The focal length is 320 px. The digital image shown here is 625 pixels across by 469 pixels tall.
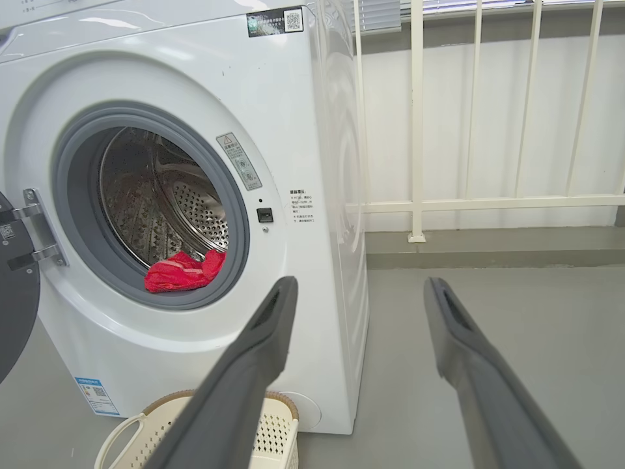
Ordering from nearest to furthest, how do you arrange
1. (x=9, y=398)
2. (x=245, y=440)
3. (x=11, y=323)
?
1. (x=245, y=440)
2. (x=11, y=323)
3. (x=9, y=398)

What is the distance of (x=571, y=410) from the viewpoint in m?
0.562

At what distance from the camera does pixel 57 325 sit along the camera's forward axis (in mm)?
645

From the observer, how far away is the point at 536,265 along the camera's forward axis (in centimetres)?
105.5

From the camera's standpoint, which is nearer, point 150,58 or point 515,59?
point 150,58

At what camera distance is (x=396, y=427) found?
609mm

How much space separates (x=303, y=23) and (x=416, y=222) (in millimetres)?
966

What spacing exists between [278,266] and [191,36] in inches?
12.72

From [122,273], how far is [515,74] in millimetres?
1258

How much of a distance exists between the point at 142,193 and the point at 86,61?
41.5 cm

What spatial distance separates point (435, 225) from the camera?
1297mm

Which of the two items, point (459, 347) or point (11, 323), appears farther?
point (11, 323)

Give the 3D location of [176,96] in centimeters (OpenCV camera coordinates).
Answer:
(-18.0, -18.3, 44.2)

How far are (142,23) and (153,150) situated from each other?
453mm

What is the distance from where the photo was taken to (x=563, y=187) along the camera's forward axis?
1078 millimetres

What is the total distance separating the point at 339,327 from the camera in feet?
1.675

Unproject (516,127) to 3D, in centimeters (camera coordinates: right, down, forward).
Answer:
(72.7, -38.2, 105.5)

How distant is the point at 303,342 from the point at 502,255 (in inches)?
35.10

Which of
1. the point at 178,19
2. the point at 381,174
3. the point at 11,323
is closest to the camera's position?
the point at 178,19

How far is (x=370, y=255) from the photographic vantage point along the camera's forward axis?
46.99 inches

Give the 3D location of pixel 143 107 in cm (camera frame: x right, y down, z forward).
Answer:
(-23.1, -17.5, 46.1)

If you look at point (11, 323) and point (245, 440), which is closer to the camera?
point (245, 440)

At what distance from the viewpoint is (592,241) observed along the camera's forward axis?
3.342 ft
